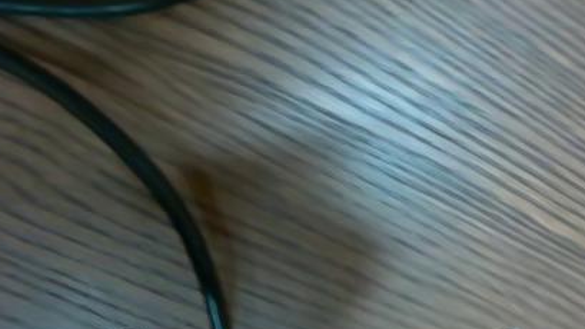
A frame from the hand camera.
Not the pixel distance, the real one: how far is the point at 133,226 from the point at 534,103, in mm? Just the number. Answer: 115
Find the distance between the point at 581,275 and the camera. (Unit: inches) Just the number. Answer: 5.6
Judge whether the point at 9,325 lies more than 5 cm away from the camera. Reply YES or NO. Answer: YES
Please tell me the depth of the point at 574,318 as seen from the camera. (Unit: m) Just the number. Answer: 0.144
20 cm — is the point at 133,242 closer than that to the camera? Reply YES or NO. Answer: YES
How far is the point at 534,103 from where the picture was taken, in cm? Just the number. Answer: 12.8
